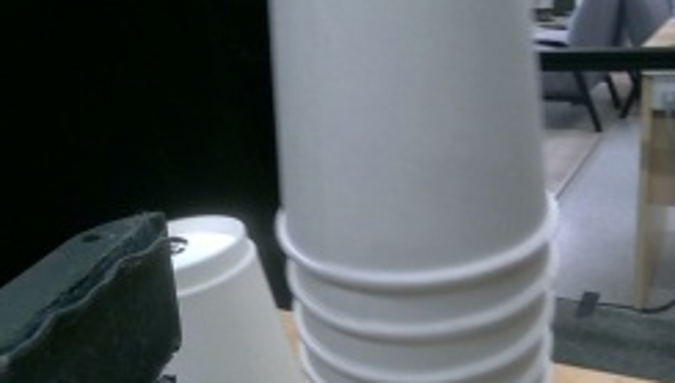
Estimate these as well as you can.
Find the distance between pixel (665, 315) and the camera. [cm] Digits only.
157.2
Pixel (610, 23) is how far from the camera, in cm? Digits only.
303.1
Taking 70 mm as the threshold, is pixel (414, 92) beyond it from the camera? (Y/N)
Y
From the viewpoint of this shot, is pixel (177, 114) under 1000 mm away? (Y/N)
N
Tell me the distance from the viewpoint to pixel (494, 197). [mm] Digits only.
152
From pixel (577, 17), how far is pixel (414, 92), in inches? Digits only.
130.3
